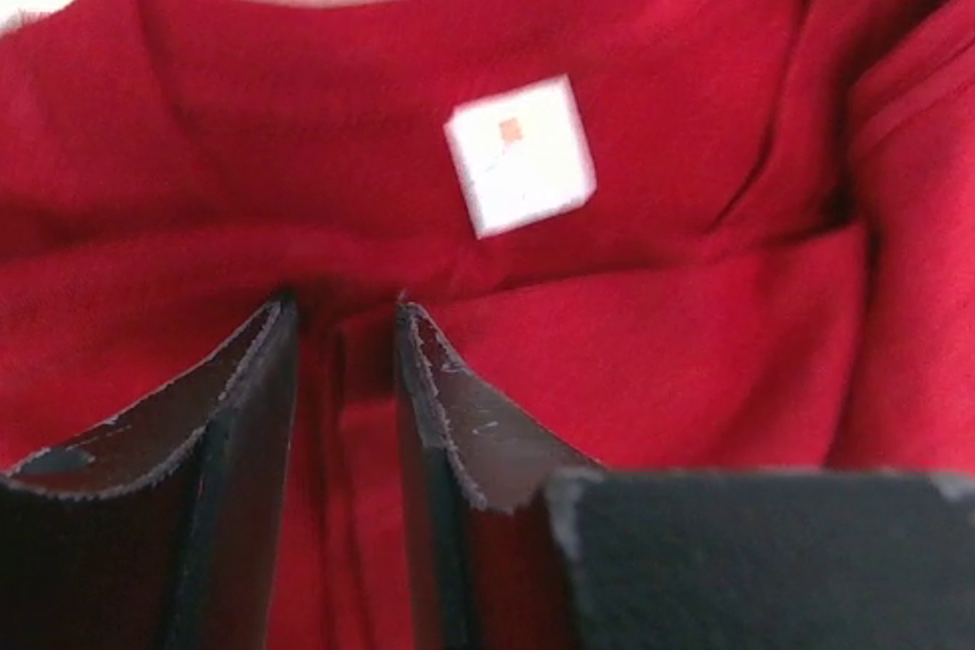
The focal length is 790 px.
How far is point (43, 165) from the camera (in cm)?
14.2
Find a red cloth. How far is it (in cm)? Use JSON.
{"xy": [781, 285], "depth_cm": 17.6}
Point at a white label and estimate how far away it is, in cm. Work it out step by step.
Pixel: (519, 145)
Endpoints: (503, 95), (540, 219)
Size in the image = sqrt((540 - 503)^2 + (219 - 95)^2) = 129 px
Actual size ≈ 2.8 cm
Depth = focal length * actual size / size in the image = 790 * 2.8 / 129 = 17.1 cm
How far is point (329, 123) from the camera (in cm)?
15.7
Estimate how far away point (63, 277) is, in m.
0.142
